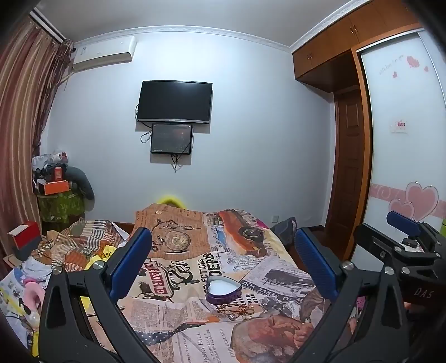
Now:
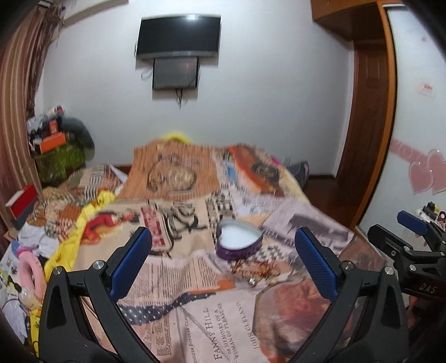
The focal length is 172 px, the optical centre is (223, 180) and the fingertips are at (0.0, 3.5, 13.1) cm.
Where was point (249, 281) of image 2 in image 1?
[229, 316]
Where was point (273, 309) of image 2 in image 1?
[245, 333]
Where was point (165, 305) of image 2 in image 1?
[169, 332]
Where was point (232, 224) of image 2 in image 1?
[219, 279]
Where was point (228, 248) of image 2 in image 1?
[215, 295]
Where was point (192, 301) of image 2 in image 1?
[189, 328]
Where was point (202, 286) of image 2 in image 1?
[196, 319]
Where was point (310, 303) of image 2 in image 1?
[274, 330]
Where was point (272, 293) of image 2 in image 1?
[246, 324]
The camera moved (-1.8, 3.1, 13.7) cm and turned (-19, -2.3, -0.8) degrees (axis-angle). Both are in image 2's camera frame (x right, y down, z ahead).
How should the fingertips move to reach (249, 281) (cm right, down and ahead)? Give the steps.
Match in image 1: (229, 316)
Lens distortion: too large to triangulate
Depth ≈ 25.1 cm
Right of the camera ≈ 4.4 cm
Down from the camera ≈ 17.0 cm
From the fingertips = (right, down, depth) - fingertips = (4.4, 17.0, 25.1) - (0.0, 3.5, 13.1) = (4.4, 13.5, 12.0) cm
Between the fingers? no
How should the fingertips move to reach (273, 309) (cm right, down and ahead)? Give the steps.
Match in image 1: (245, 333)
Lens distortion: too large to triangulate
Depth ≈ 18.2 cm
Right of the camera ≈ 6.9 cm
Down from the camera ≈ 18.0 cm
From the fingertips = (right, down, depth) - fingertips = (6.9, 18.0, 18.2) - (0.0, 3.5, 13.1) = (6.9, 14.5, 5.1) cm
Between the fingers? no
